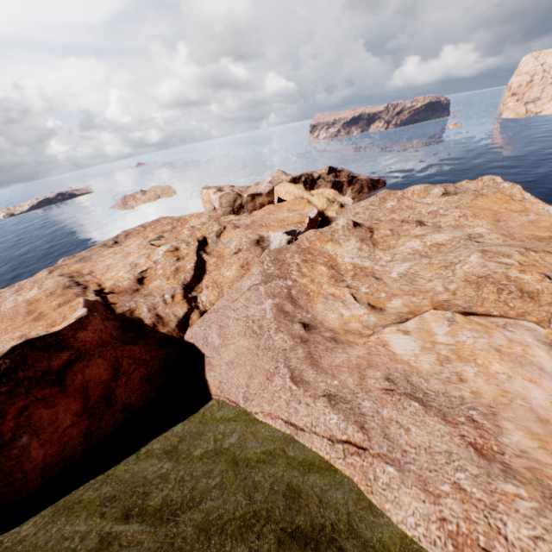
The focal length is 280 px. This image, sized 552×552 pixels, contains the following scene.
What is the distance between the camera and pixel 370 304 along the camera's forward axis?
79.4 feet

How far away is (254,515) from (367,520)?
464 cm

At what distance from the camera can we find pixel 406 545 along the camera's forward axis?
34.2 feet

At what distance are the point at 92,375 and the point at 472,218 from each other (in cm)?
3992

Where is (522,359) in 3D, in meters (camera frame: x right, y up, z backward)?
(14.33, -4.84, -16.06)

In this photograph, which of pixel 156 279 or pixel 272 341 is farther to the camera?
pixel 156 279

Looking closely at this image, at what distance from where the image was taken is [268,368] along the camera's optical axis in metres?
19.7

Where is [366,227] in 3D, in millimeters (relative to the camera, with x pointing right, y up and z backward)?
(12348, 6676, -37812)

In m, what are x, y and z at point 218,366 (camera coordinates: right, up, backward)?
(-4.70, -7.45, -22.61)

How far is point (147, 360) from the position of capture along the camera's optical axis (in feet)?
73.8

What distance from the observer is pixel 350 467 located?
1318 centimetres

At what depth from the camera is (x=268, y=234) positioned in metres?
38.9

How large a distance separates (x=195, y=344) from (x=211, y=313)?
4075 mm

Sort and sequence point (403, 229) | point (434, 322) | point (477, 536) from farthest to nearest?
point (403, 229) > point (434, 322) > point (477, 536)

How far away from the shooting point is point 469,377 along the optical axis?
610 inches

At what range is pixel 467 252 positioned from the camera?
2528cm

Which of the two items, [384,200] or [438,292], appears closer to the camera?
[438,292]

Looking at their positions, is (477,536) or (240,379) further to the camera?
(240,379)

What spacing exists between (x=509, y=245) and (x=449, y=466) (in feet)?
69.9

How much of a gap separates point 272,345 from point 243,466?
8.56 m

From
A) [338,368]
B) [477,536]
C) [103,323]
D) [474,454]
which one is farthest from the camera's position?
[103,323]

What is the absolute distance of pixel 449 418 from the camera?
531 inches

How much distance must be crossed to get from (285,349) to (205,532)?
1109cm
